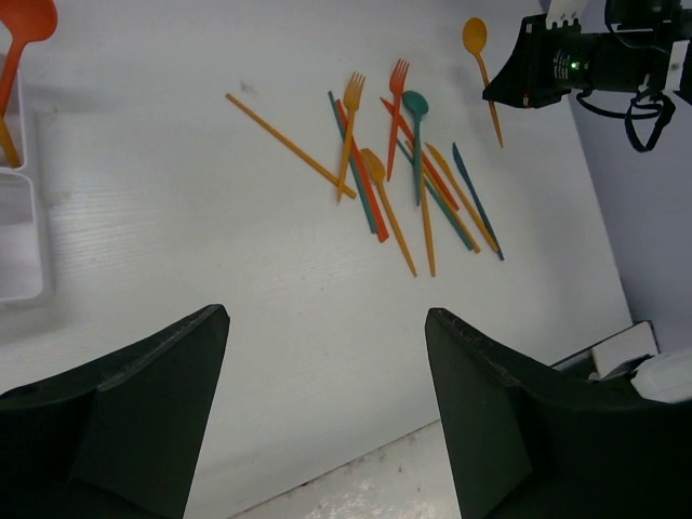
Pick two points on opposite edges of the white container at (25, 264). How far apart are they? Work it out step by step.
Physical size ≈ 17.1 cm
Opposite edges: (25, 104), (25, 305)
Size in pixels = 305 - 104 = 201 px
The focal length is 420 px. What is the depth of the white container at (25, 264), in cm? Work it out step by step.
Distance = focal length * physical size / size in pixels = 420 * 17.1 / 201 = 35.7 cm
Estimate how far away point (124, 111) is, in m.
0.417
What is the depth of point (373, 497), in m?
0.468
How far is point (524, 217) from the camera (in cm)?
66.2
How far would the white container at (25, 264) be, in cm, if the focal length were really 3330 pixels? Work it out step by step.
Distance = focal length * physical size / size in pixels = 3330 * 17.1 / 201 = 283.3 cm
